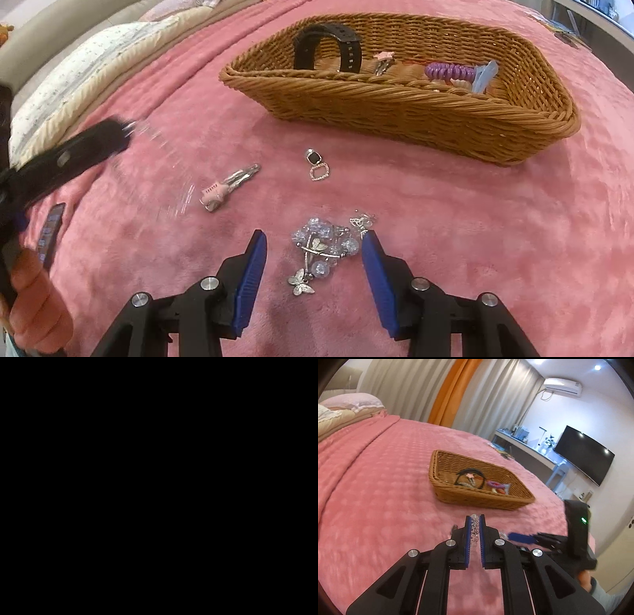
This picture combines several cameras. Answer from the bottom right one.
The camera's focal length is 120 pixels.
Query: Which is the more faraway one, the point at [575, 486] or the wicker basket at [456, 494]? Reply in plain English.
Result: The point at [575, 486] is farther.
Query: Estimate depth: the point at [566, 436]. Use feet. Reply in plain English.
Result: The point at [566, 436] sits about 4.5 ft away.
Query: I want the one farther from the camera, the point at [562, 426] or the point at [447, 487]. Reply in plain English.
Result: My answer is the point at [562, 426].
